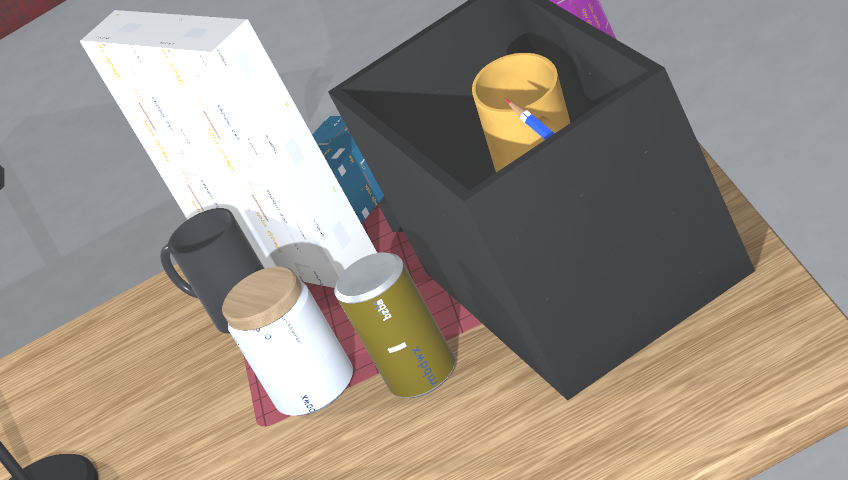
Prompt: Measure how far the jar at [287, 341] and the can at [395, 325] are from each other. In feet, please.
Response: 0.4

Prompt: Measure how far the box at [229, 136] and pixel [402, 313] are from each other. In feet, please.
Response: 1.0

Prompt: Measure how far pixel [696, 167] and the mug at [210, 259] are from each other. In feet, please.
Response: 1.7

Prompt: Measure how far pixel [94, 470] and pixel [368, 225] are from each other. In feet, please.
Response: 1.2

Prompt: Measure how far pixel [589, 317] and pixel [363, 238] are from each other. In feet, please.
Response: 1.3

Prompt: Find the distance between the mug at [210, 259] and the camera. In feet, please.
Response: 7.2

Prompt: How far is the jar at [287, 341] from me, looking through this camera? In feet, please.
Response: 6.6

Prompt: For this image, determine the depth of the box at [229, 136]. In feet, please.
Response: 7.1

